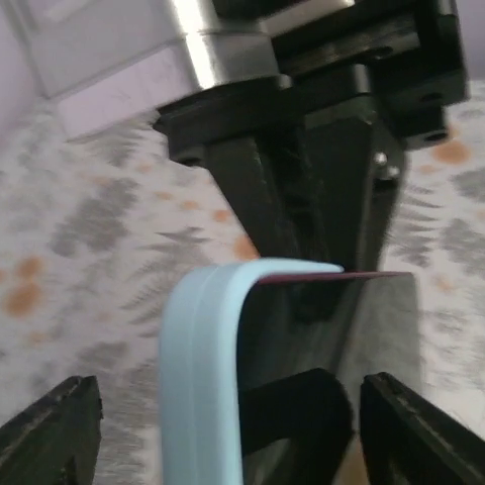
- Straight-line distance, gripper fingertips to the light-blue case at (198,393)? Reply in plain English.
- The light-blue case at (198,393) lies roughly 0.036 m from the fingertips.
